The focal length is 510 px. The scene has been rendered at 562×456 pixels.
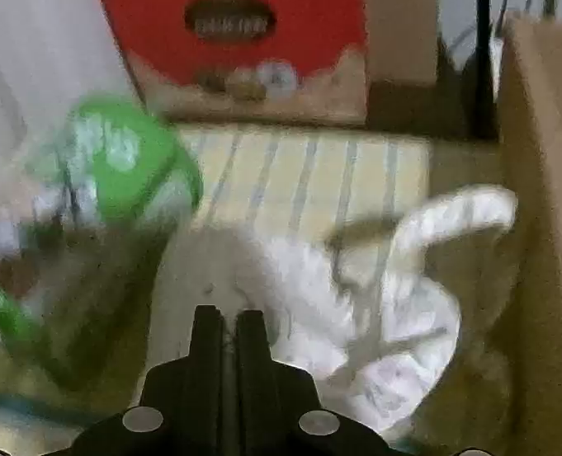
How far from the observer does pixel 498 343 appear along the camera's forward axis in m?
0.250

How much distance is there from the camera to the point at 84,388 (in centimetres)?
25.8

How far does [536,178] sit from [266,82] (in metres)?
0.467

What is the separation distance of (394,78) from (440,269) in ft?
1.524

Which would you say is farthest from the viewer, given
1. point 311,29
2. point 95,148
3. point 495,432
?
point 311,29

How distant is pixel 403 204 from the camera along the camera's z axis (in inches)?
12.69

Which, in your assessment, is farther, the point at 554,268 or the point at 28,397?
the point at 28,397

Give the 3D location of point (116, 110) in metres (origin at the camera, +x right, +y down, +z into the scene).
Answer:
(-0.090, -0.064, 0.265)

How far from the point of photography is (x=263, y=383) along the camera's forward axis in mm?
91

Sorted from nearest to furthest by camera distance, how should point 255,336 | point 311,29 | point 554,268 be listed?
point 255,336
point 554,268
point 311,29

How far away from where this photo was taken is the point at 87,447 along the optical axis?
69 millimetres

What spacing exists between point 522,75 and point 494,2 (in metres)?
0.816

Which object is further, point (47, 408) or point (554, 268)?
point (47, 408)

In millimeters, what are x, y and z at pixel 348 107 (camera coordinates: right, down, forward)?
(89, -153, 639)

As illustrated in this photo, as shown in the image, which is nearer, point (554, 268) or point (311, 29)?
point (554, 268)

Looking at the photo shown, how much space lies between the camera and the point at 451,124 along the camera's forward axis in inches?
24.74

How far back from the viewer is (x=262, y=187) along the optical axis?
34.8 cm

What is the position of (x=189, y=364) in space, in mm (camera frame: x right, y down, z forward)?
(-17, 27, 95)

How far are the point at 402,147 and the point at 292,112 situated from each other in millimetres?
329

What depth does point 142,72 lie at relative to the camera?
0.656 meters

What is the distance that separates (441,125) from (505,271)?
41.2 cm

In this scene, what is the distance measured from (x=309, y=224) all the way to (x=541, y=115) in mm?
157

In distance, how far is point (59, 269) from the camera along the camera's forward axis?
22.2 centimetres
